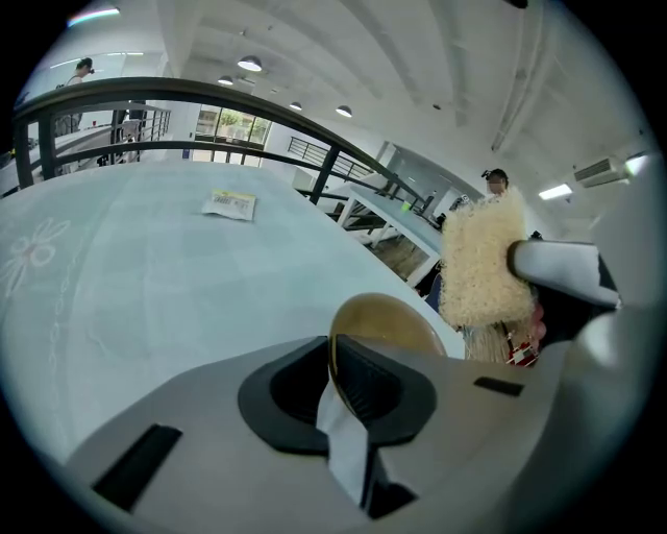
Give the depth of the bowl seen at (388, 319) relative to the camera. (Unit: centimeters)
about 14.4 centimeters
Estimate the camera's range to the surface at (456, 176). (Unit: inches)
about 135.4 inches
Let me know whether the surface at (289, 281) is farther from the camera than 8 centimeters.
yes
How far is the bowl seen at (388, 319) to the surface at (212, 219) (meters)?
about 0.271 meters
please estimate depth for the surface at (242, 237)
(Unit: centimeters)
about 20.5 centimeters
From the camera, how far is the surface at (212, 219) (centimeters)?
about 20.1 centimeters
